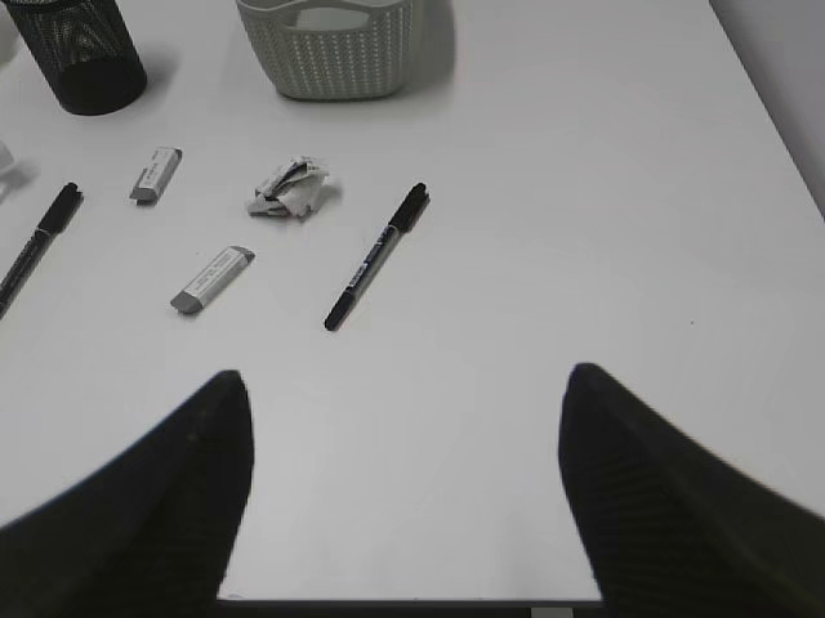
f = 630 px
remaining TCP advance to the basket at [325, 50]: 43.1 cm
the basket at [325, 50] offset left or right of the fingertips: 5.7 cm to the left
